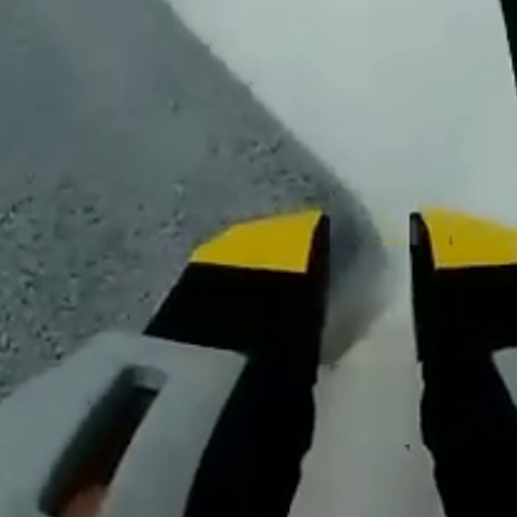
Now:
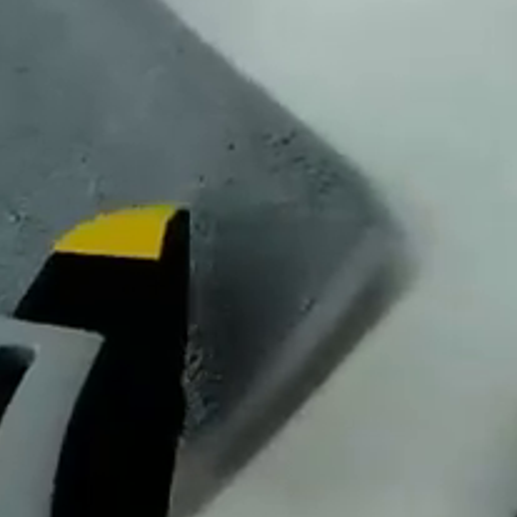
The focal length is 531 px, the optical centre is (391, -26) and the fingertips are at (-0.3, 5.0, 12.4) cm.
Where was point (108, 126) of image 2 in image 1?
[80, 107]
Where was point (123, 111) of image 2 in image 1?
[97, 92]
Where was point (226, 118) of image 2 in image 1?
[208, 117]
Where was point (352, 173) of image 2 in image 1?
[338, 191]
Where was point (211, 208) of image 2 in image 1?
[191, 214]
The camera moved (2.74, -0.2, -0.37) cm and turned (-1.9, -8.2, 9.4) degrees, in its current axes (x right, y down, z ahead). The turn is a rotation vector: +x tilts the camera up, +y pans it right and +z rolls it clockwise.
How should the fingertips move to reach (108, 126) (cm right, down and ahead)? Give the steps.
In image 1: (80, 107)
Lens distortion: noticeable, but triangulation still works here
Corrected for the turn = (80, 107) rotated by (1.9, 8.2, -9.4) degrees = (199, 120)
Shift in x = 199 - 108 = 91 px
Pixels from centre = 199 - 391 = -192 px
Depth = (focal length * move right - pixels from centre * move ahead) / shift = (531 * 2.74 - (-192) * (-0.37)) / 91 = (1454.94 - 71.04) / 91 = 1383.9 / 91 = 15.2 cm
Right of the camera ~ -9.3 cm
Down from the camera ~ 5.0 cm
From the fingertips = (right, down, depth) - fingertips = (-9.3, 5.0, 15.2) - (-0.3, 5.0, 12.4) = (-9.0, 0.0, 2.8) cm
Is that point where the fingertips would close? no
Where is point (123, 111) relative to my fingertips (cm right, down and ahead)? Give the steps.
In image 1: (97, 92)
Lens distortion: noticeable, but triangulation still works here
Corrected for the turn = (97, 92) rotated by (1.9, 8.2, -9.4) degrees = (211, 104)
Shift in x = 211 - 123 = 88 px
Pixels from centre = 211 - 391 = -180 px
Depth = (focal length * move right - pixels from centre * move ahead) / shift = (531 * 2.74 - (-180) * (-0.37)) / 88 = (1454.94 - 66.6) / 88 = 1388.34 / 88 = 15.8 cm
Right of the camera ~ -9.0 cm
Down from the camera ~ 4.5 cm
From the fingertips = (right, down, depth) - fingertips = (-9.0, 4.5, 15.8) - (-0.3, 5.0, 12.4) = (-8.7, -0.5, 3.4) cm
Is that point where the fingertips would close? no
